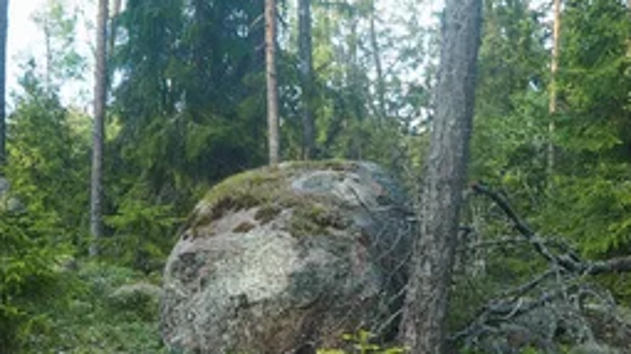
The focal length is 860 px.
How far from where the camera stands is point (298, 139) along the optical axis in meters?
20.5

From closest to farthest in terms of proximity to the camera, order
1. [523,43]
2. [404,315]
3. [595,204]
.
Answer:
[404,315] → [595,204] → [523,43]

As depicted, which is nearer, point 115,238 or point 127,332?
point 127,332

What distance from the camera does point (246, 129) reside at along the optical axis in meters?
19.2

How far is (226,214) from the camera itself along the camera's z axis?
9749 mm

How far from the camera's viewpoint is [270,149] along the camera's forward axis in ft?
56.7

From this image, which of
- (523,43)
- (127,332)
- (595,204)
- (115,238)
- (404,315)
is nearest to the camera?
(404,315)

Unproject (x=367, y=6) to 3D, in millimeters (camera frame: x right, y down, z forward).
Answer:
(2099, -6750, 34166)

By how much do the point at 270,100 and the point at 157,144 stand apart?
9.13 ft

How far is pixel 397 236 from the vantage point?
30.9 ft

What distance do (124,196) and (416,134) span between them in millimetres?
10514

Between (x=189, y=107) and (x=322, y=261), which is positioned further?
(x=189, y=107)

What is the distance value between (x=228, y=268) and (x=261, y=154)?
34.5 ft

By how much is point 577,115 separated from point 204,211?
660 centimetres

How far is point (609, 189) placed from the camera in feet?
38.7

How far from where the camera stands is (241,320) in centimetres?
854

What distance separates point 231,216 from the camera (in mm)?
9662

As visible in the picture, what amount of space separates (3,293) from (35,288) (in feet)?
0.83

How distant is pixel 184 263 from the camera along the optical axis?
30.6 ft

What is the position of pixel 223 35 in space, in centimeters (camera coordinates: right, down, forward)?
(-200, -315, 1972)

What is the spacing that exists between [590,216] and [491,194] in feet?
11.5

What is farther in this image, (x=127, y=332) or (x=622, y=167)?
(x=622, y=167)

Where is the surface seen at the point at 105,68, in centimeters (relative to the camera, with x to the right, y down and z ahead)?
(-458, -240, 1977)
